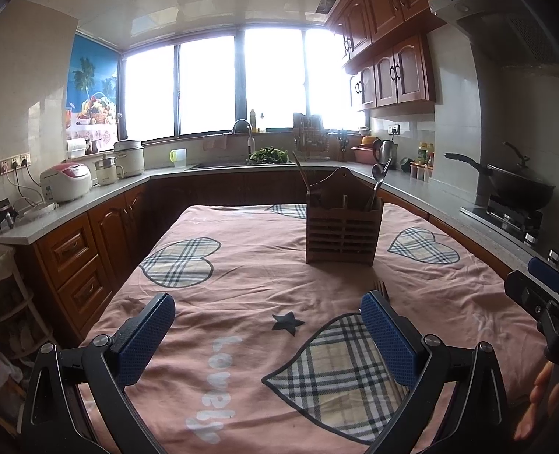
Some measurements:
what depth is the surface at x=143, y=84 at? Its depth is about 5.9 feet.
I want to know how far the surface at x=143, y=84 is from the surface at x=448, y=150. Looks like 9.0 feet.
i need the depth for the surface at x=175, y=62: The surface at x=175, y=62 sits about 5.7 feet away.
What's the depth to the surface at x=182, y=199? The depth is 5.1 feet.
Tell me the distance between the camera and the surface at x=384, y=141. The camera is 5.0 feet from the surface at x=384, y=141.
